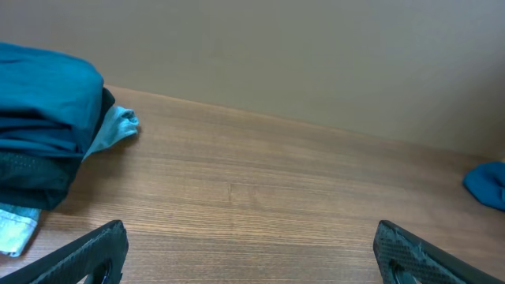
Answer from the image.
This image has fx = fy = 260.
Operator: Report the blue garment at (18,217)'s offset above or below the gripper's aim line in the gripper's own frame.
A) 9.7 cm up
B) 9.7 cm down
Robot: B) 9.7 cm down
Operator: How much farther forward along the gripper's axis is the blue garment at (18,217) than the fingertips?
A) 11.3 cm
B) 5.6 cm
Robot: A) 11.3 cm
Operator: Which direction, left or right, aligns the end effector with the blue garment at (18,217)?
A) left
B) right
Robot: A) left
